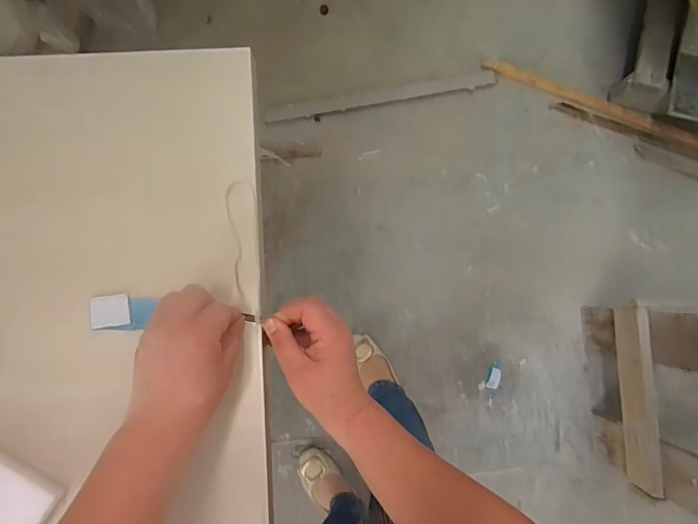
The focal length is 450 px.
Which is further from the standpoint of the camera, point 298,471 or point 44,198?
point 298,471

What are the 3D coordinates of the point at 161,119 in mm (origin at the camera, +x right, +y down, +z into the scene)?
(-194, -148, 461)

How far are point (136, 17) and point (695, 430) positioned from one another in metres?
1.862

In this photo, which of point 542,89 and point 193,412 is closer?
point 193,412

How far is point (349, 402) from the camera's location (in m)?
0.403

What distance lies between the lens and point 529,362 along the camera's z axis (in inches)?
47.10

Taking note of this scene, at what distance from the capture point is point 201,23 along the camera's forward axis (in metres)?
1.220

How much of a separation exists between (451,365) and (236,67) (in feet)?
3.156

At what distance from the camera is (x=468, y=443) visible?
1.171 m

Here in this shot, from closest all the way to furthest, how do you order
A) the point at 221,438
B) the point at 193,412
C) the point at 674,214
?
the point at 193,412 < the point at 221,438 < the point at 674,214

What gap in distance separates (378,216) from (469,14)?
0.638 meters

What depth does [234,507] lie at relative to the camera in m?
0.405

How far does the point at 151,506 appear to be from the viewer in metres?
0.318

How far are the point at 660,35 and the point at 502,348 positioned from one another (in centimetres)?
86.1

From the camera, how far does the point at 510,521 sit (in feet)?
1.187

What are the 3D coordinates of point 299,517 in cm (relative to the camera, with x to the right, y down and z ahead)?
(-12.1, 62.9, 109.8)

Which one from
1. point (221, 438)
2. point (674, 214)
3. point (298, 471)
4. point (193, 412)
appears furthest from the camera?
point (674, 214)

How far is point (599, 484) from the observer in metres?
1.178

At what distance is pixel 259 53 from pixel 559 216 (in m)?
0.939

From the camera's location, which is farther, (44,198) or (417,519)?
(44,198)

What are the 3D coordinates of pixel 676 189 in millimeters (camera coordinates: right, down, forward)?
(889, -198, 1212)

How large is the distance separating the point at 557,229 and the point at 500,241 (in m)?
0.154

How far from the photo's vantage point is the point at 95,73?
1.500ft
